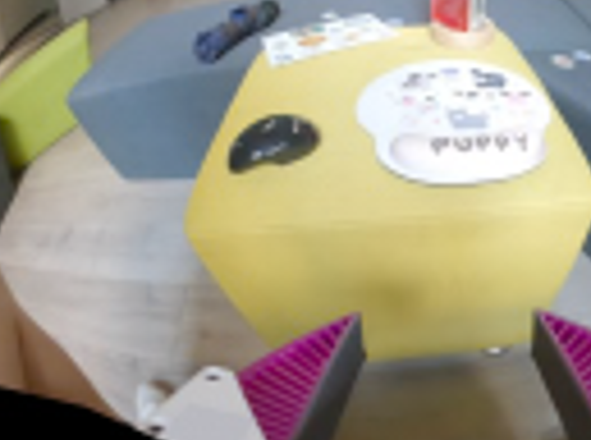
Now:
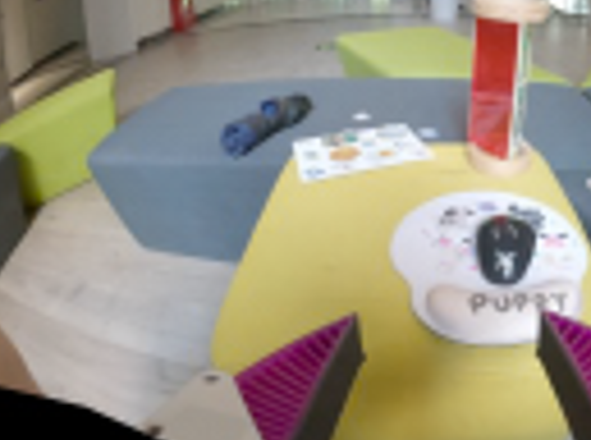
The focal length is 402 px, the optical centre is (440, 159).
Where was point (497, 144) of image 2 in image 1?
[458, 18]
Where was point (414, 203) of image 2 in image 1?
[379, 74]
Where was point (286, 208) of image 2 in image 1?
[256, 90]
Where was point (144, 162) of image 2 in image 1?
[121, 86]
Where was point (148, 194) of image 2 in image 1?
[127, 119]
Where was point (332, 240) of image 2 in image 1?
[300, 109]
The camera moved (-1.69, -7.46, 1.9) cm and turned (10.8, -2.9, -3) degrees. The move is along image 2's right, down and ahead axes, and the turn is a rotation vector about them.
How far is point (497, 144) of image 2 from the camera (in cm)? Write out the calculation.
In image 1: (458, 18)
Lens distortion: too large to triangulate
Estimated depth ≈ 57.8 cm
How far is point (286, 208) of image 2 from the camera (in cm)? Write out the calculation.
In image 1: (256, 90)
Lens distortion: too large to triangulate
Estimated depth ≈ 50.3 cm
